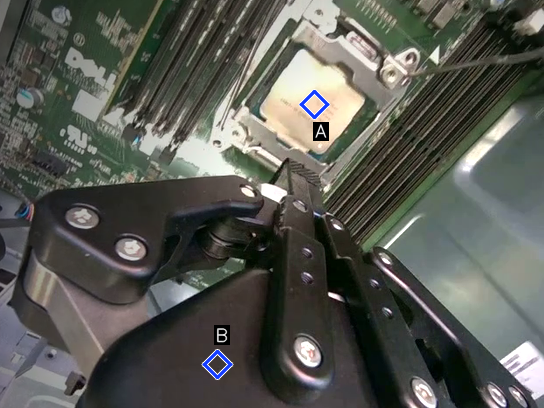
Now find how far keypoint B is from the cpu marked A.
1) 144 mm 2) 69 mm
1
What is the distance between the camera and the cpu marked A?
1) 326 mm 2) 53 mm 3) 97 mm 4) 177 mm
4
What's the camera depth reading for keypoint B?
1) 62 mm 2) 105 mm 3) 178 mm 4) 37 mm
1
